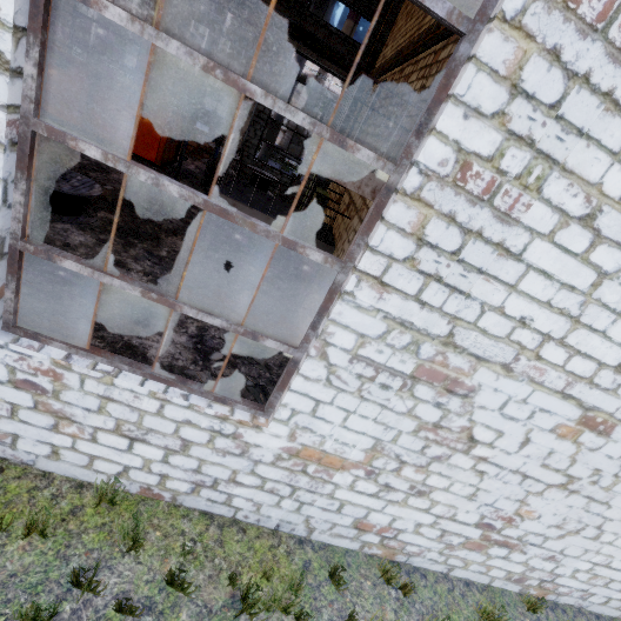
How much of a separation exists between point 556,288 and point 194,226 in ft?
36.5

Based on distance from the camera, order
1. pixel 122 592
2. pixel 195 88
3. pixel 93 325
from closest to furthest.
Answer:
pixel 122 592
pixel 93 325
pixel 195 88

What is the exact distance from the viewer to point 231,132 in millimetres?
19761

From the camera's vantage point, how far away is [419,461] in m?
4.62

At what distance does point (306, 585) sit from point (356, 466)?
5.81 feet

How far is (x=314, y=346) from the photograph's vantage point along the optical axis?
152 inches

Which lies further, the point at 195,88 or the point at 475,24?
the point at 195,88

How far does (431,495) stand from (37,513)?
182 inches

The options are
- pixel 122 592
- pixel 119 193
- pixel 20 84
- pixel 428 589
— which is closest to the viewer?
pixel 20 84

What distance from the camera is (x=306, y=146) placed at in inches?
1871

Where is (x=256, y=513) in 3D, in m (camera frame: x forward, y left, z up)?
(5.07, 0.73, -2.82)

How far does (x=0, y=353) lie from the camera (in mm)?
3936

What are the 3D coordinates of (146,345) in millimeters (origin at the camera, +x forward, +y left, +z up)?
(6825, 2897, -643)

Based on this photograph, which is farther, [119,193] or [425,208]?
[119,193]

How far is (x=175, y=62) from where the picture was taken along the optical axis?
18561 mm

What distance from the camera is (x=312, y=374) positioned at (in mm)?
4024

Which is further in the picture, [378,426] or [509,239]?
[378,426]

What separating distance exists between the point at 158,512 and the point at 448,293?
4.48 meters

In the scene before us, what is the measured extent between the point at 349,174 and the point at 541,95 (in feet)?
6.41

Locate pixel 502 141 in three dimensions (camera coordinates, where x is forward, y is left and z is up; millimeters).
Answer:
(3012, -1536, 1331)

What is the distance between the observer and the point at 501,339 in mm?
3810

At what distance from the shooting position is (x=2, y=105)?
2.98 metres

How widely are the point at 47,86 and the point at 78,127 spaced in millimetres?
1511
